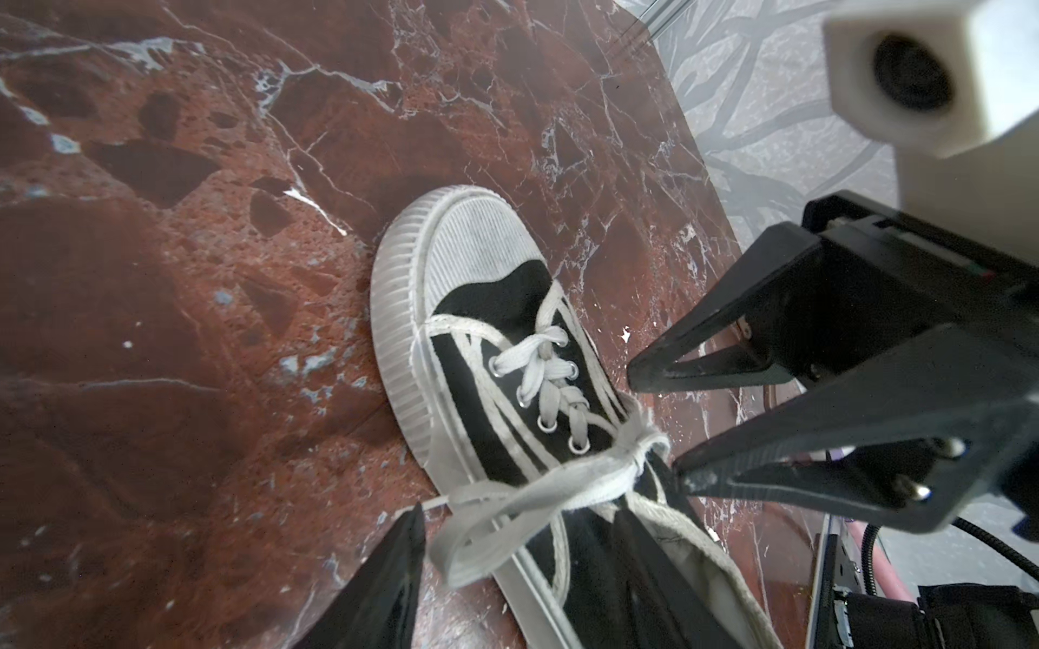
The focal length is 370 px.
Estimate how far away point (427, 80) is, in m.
0.23
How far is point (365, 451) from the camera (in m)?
0.14
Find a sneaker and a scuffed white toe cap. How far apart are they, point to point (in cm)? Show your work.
Sneaker: at (539, 449), depth: about 13.9 cm
Scuffed white toe cap: at (478, 242), depth: about 16.0 cm
Difference in the image plane: about 8.2 cm
Depth difference = 16.0 - 13.9 = 2.1 cm
Total distance = sqrt(difference in the image plane^2 + depth difference^2) = sqrt(8.2^2 + 2.1^2) = 8.5 cm
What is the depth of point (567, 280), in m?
0.26
